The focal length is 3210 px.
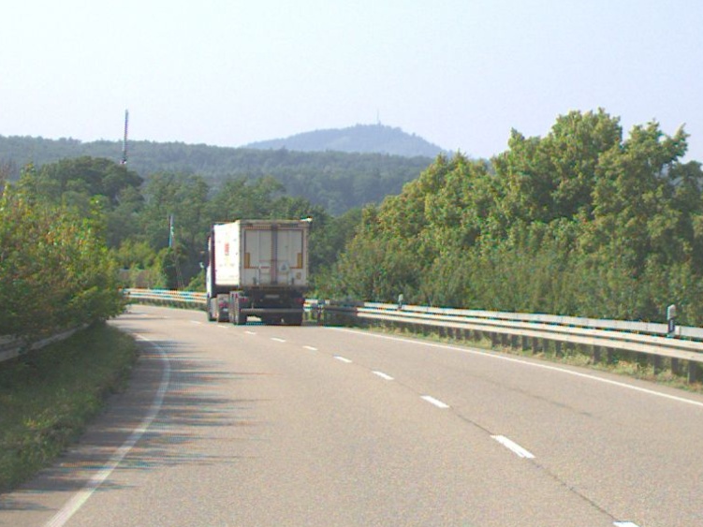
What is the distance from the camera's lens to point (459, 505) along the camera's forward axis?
73.0 feet

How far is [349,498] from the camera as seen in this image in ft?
74.5

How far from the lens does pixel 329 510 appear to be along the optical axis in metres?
21.6

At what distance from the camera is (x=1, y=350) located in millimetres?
33100

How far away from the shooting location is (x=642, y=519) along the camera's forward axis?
67.8 feet

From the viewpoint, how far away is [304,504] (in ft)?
73.1

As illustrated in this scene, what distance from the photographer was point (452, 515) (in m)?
21.2

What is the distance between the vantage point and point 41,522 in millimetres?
20240
